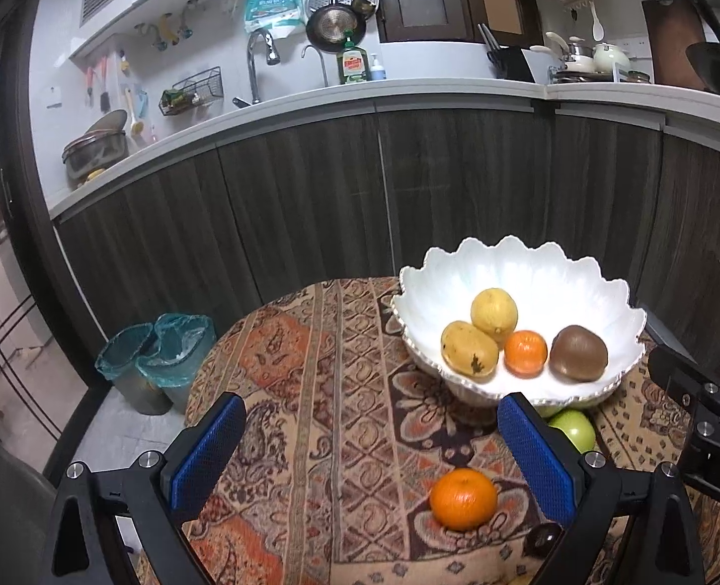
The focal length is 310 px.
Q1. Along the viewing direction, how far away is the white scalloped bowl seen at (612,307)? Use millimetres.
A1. 271 millimetres

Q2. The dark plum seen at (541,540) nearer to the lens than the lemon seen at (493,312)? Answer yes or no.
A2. yes

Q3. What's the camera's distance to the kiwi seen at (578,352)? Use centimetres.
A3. 23.1 centimetres

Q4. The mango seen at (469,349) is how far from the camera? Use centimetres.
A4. 27.2 centimetres

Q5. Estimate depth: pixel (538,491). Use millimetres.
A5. 64 millimetres

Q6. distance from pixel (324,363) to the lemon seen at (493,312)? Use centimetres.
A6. 19.2 centimetres

